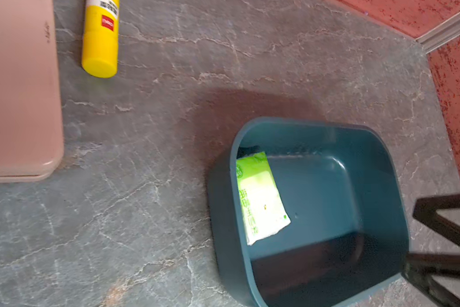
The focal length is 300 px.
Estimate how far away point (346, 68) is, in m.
0.48
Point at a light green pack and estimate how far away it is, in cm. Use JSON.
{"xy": [264, 214], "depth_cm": 27.5}
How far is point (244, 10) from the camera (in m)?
0.37
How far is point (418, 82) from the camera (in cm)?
63.6
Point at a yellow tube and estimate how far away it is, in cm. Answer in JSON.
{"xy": [99, 52], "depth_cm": 23.1}
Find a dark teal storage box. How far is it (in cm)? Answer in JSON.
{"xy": [335, 256], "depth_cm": 36.3}
